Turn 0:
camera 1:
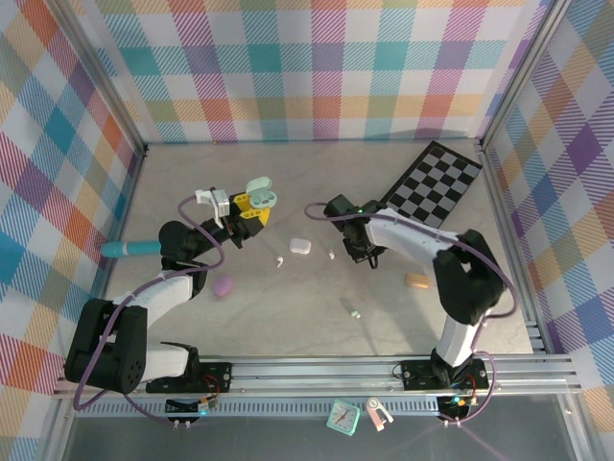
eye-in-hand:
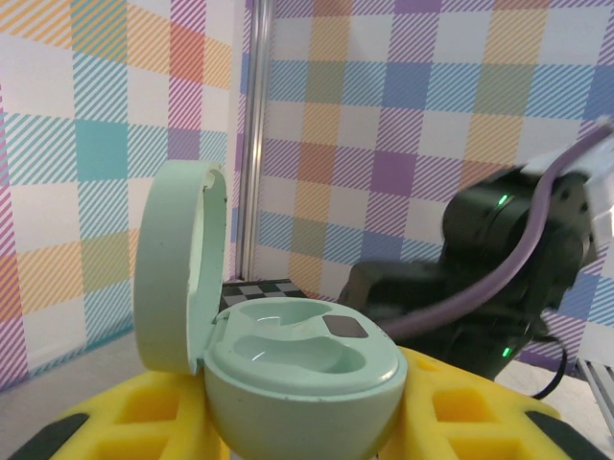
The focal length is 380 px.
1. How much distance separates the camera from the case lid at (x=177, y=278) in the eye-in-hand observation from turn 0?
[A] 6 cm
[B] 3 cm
A
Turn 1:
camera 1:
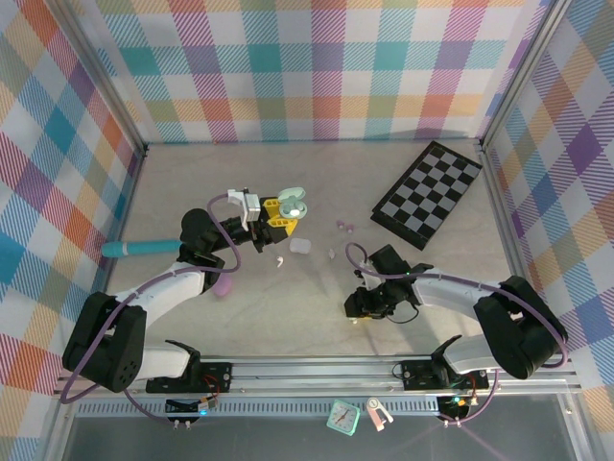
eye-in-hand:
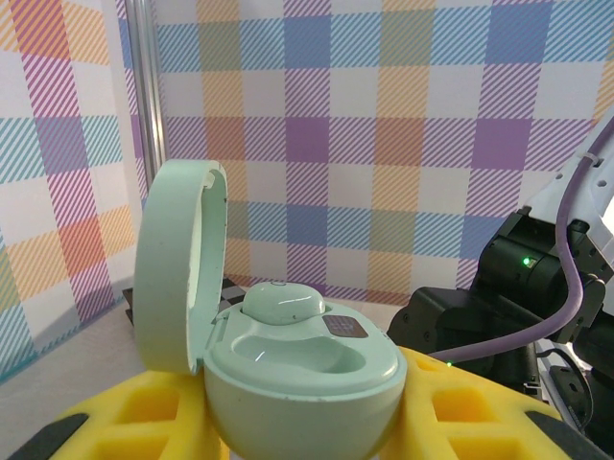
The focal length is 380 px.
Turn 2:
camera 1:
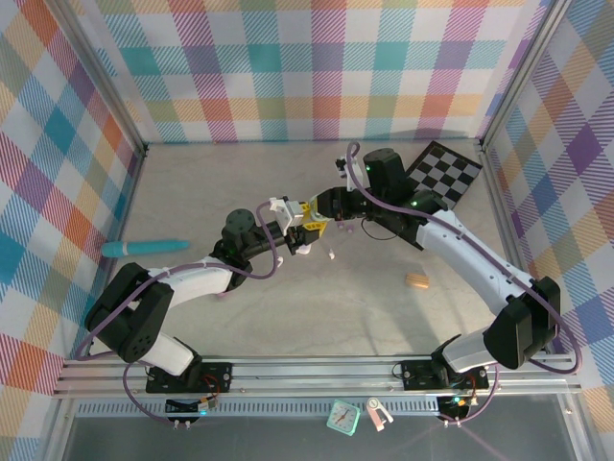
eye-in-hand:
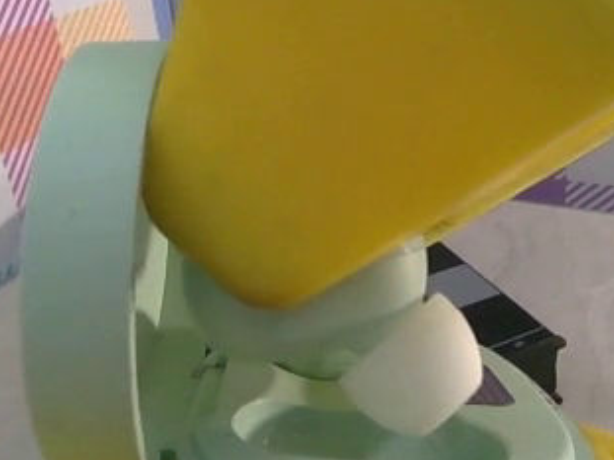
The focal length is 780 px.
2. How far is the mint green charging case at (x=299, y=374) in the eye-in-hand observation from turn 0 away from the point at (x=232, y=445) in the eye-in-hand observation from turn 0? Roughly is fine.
2 cm
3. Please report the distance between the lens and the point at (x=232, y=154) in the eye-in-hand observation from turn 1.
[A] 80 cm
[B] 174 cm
A
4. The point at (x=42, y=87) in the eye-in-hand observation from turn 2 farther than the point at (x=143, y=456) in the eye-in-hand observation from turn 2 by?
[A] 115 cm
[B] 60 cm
B
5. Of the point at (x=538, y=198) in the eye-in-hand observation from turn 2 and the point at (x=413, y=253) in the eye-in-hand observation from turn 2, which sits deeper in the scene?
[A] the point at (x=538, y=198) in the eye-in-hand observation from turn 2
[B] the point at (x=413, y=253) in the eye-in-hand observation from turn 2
A
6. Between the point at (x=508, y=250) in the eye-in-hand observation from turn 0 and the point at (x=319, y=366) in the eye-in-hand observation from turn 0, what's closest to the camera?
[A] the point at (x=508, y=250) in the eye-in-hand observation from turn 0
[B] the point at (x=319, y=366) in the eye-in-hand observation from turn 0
B
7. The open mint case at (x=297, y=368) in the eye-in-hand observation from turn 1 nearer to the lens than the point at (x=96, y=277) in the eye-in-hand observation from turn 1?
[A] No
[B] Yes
B
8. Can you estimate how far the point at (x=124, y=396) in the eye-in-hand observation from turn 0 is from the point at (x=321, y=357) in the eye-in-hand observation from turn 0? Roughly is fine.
4 cm
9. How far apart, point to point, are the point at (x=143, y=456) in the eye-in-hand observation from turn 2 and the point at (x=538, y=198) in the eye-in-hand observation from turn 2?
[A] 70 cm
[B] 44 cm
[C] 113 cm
A
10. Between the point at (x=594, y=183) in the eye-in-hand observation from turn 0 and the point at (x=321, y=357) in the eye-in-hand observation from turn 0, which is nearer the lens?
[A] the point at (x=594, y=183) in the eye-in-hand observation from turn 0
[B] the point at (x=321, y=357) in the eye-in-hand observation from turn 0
B
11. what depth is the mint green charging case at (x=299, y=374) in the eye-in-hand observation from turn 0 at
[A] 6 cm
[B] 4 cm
A
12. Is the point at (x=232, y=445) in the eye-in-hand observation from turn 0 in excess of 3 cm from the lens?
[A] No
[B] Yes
B
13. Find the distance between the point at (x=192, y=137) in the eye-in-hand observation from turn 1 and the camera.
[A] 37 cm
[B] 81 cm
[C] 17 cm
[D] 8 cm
B
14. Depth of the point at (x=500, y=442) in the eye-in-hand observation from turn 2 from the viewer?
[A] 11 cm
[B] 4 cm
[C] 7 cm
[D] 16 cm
C
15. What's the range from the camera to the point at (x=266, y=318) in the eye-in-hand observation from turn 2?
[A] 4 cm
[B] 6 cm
B
